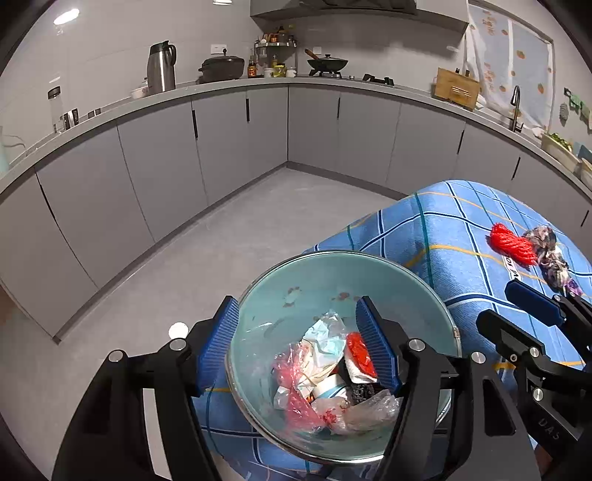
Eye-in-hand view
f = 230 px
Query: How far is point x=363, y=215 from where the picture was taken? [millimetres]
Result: I'd say 1386 millimetres.
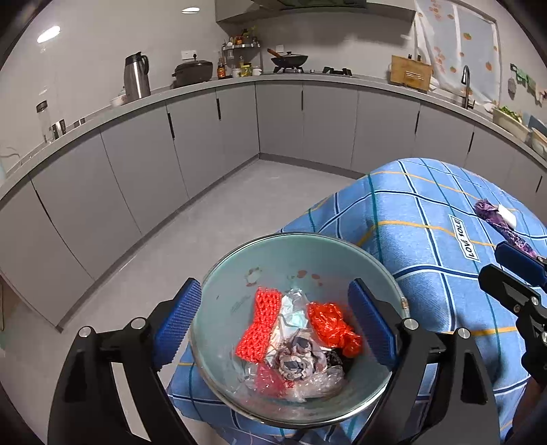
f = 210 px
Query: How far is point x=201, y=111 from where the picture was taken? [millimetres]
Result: I'd say 1097 millimetres.
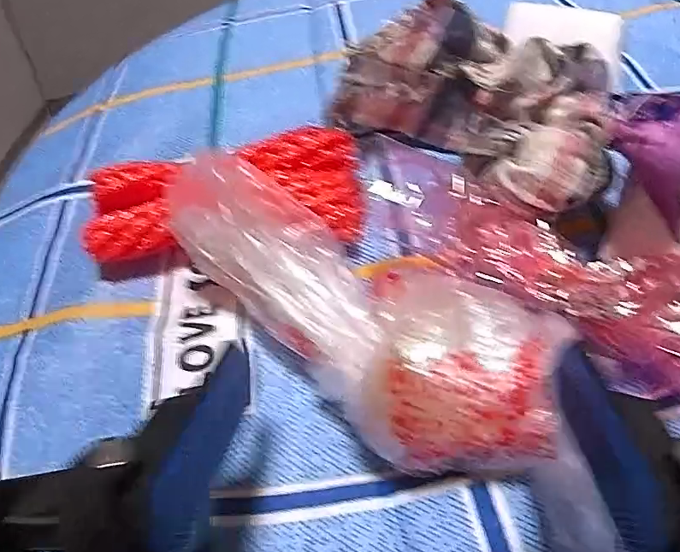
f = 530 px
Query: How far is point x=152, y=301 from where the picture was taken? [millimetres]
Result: I'd say 191 millimetres.
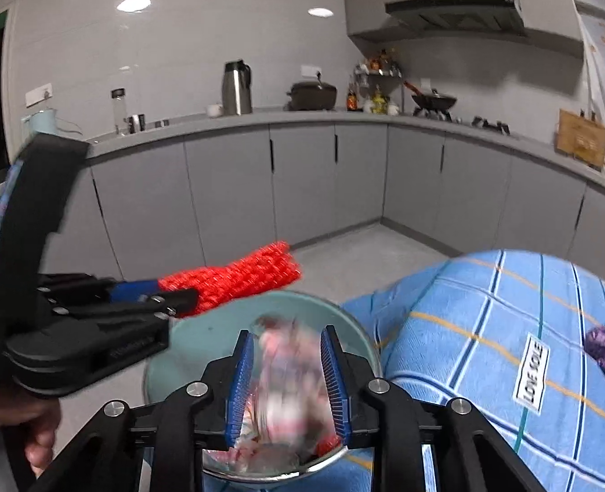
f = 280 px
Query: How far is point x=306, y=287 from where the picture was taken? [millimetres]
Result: I'd say 1334 millimetres.
